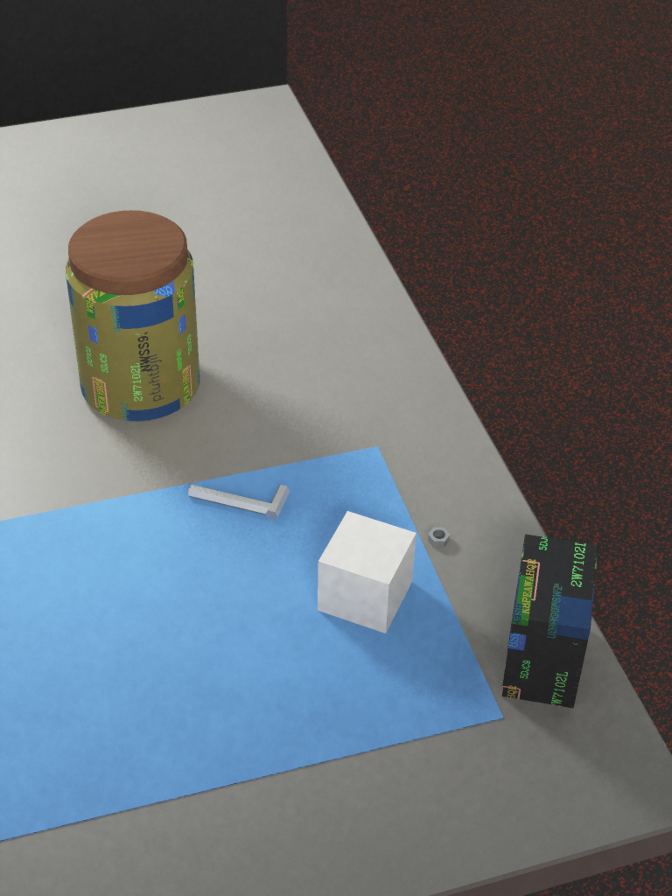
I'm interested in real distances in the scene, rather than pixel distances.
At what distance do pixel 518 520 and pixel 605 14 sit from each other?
209.2 cm

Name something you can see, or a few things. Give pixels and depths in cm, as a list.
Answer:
- jar (133, 315): 102.8 cm
- nut (438, 533): 102.6 cm

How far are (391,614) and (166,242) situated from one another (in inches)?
11.83

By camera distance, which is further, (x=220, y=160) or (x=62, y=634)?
(x=220, y=160)

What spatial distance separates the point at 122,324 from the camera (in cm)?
103.3

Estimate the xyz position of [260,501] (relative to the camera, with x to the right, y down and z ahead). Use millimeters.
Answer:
(-52, 37, 1036)

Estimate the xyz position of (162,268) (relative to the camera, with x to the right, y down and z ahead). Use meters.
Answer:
(-0.117, -0.121, 1.020)

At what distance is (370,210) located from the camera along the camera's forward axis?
241.6cm

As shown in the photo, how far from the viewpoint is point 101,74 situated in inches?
97.39

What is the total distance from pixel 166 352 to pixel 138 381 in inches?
1.17

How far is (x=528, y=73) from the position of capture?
273.5cm

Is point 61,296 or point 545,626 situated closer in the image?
point 545,626

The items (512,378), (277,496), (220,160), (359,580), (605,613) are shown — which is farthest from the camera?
(512,378)

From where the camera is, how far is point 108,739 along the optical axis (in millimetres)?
903

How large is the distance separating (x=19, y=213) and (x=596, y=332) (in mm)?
1124

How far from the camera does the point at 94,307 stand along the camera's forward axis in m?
1.029

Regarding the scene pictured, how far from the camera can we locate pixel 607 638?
1795 millimetres

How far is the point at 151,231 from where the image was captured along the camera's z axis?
3.446ft
